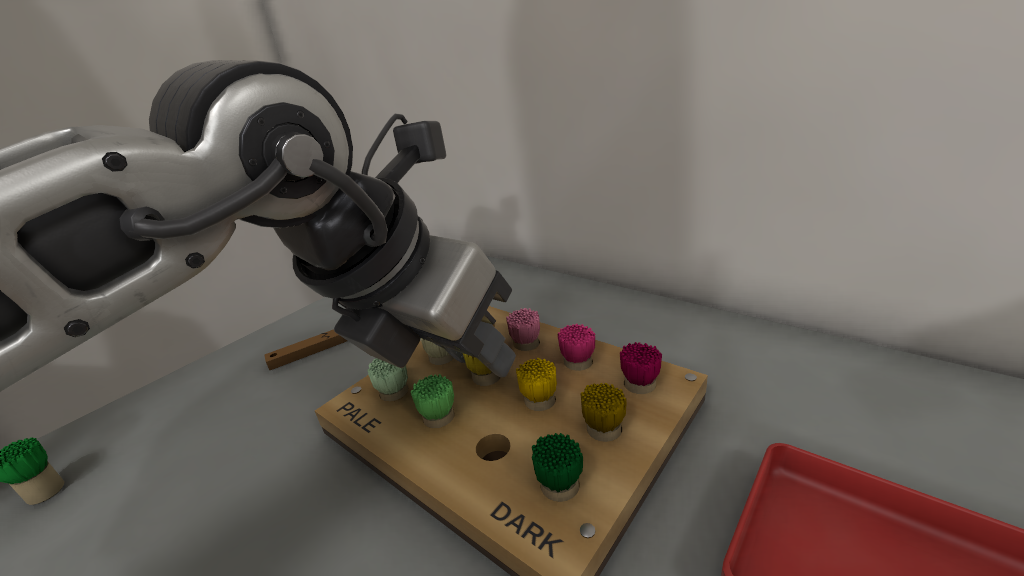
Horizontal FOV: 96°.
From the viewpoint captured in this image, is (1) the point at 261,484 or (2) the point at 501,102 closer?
(1) the point at 261,484

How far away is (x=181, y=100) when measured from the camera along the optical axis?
0.533ft

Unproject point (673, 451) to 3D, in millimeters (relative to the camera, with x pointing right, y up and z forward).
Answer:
(107, -108, 305)

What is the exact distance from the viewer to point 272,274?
82.6 cm

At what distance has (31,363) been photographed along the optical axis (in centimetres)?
14.2

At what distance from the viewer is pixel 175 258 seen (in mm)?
161

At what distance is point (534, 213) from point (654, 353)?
11.18 inches

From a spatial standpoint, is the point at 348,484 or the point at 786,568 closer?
the point at 786,568

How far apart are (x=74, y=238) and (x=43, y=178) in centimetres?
2.1

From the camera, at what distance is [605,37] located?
0.415 m

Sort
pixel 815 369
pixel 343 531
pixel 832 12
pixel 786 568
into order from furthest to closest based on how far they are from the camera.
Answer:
pixel 815 369 > pixel 832 12 > pixel 343 531 > pixel 786 568

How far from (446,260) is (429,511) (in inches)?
6.33

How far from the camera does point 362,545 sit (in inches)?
10.80

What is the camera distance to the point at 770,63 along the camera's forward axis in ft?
1.137

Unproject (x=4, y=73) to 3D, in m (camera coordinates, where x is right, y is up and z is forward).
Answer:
(-0.593, 0.250, 0.538)

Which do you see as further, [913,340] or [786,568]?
[913,340]

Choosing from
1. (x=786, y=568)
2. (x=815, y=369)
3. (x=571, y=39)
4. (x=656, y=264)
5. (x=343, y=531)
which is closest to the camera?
(x=786, y=568)

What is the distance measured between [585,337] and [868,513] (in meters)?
0.189

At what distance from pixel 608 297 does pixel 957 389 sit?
0.914ft

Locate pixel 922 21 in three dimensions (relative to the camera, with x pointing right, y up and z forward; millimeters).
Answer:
(257, 167, 288)

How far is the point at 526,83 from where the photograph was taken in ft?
1.599

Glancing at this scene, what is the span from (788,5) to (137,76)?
30.48 inches

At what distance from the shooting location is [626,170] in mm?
458
